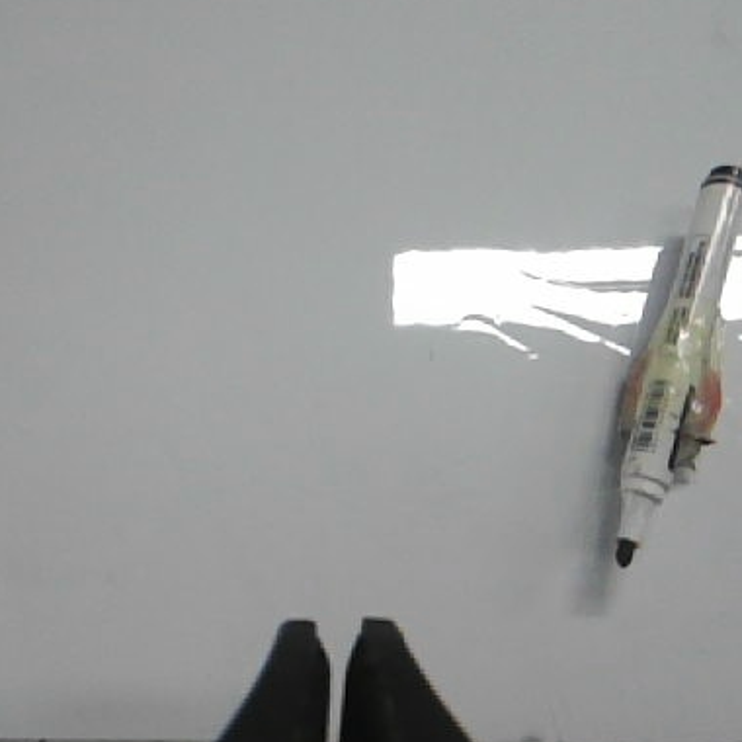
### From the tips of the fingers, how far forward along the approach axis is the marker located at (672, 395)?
About 6.9 inches.

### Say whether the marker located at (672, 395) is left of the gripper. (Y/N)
N

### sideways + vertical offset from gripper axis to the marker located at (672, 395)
Right 4.1 inches, then down 1.0 inches.

